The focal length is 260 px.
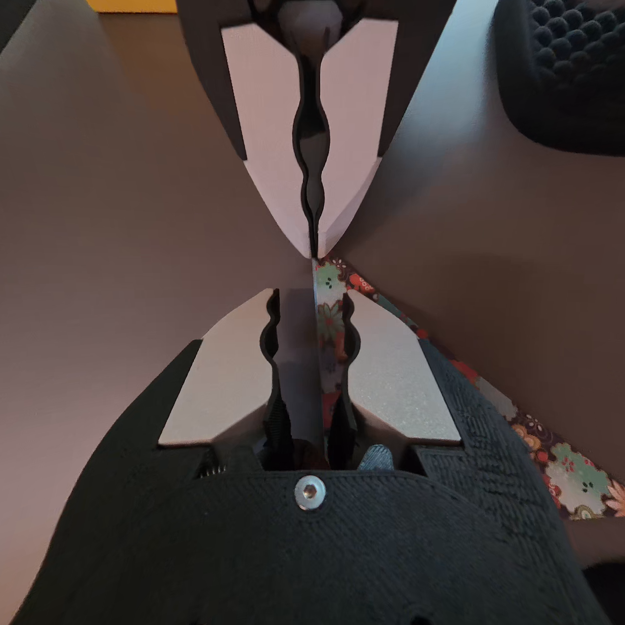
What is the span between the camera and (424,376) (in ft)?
0.257

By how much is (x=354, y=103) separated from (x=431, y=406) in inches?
4.50

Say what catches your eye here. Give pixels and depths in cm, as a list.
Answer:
- yellow strip (131, 5): 22.2 cm
- floral patterned paper (575, 480): 13.0 cm
- brown table (135, 202): 17.8 cm

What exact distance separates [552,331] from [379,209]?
0.409 ft

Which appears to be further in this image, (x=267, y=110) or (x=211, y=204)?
(x=211, y=204)

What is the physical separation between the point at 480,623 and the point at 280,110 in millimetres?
147

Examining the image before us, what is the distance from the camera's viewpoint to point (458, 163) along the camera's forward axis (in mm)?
183

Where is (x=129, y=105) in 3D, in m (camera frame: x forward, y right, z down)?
(0.201, -0.140, -0.159)

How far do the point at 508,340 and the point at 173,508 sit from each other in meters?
0.172

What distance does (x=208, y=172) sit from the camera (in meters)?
0.184

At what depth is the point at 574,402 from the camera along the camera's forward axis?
0.459 feet

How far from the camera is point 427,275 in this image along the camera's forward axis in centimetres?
16.1

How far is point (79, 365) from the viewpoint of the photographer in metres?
0.148

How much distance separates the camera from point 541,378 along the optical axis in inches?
5.65

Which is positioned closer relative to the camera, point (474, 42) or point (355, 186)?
point (355, 186)

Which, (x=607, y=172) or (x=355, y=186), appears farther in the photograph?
(x=607, y=172)

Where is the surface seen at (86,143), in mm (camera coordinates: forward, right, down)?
(192, -166, -124)

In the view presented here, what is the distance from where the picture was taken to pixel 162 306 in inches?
6.20
